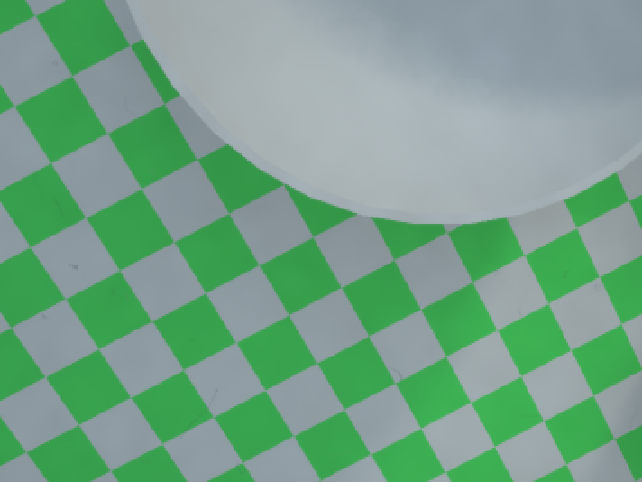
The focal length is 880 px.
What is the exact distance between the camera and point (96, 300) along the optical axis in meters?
0.326

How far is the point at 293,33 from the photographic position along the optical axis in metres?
0.289

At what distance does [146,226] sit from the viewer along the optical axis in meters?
0.319

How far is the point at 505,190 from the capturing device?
10.33 inches

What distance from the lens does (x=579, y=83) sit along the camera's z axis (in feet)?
0.920

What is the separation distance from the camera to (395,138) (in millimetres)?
285

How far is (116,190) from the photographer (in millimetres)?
315

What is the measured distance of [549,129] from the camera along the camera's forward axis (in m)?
0.277

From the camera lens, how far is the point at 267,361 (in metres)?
0.333

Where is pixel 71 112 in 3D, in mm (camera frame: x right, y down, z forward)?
(-83, -43, 307)

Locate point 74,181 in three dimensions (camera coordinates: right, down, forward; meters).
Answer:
(-0.084, -0.021, 0.314)
